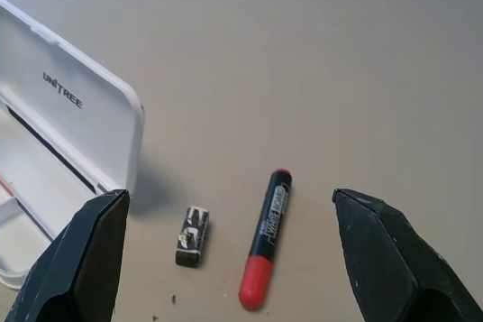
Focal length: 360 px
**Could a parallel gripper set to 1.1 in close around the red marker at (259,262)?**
yes

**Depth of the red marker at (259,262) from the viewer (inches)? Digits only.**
9.3

